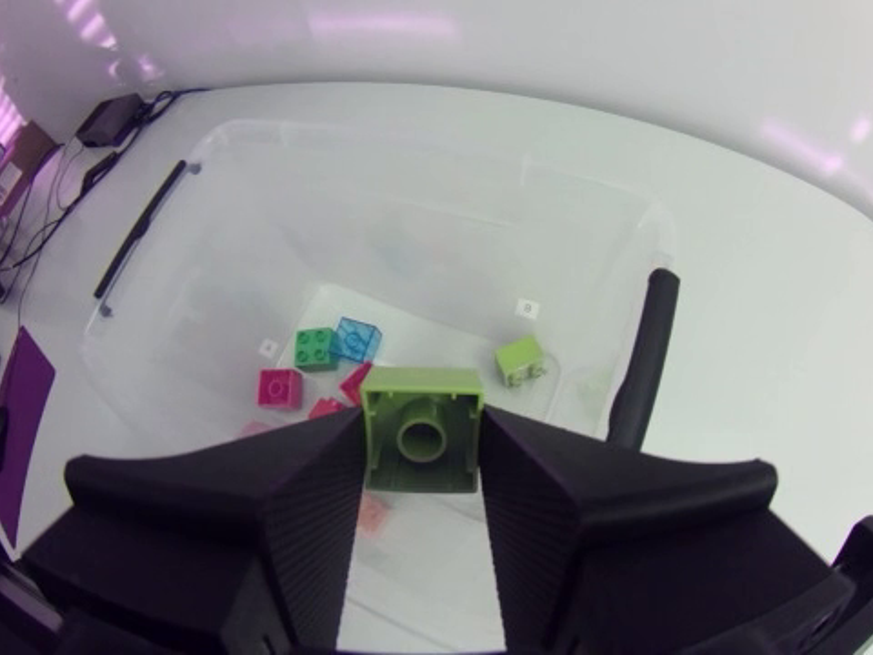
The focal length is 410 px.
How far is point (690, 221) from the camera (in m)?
0.331
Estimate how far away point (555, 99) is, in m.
0.436
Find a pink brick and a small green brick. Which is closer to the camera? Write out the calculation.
Pink brick: at (279, 386), depth ≈ 32.1 cm
Small green brick: at (521, 357), depth ≈ 27.8 cm
Compare the depths: 27.8 < 32.1
Answer: small green brick
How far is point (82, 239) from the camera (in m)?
0.541
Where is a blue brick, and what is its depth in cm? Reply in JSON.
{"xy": [353, 341], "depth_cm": 33.4}
